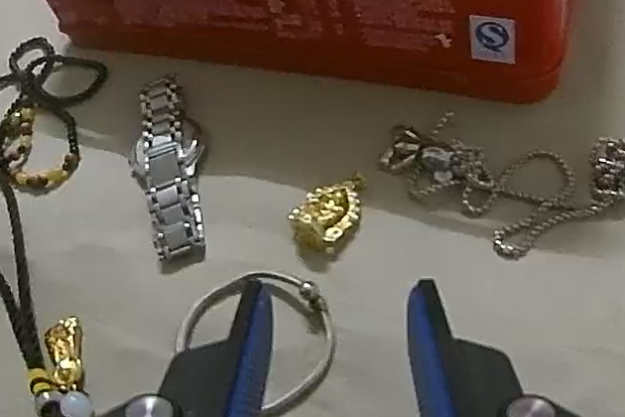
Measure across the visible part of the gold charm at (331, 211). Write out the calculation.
True size ≈ 3.0 cm
Endpoints: (301, 244), (362, 179)
Apparent size = √((362 - 301)² + (244 - 179)²) = 89 px
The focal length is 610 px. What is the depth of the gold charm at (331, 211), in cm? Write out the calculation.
Depth = focal length × true size / apparent size = 610 × 3.0 / 89 = 20.6 cm
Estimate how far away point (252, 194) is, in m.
0.212
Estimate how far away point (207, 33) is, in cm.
24.5
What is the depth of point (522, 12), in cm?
18.1
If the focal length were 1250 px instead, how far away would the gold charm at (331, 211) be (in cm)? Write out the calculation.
Depth = focal length × true size / apparent size = 1250 × 3.0 / 89 = 42.1 cm
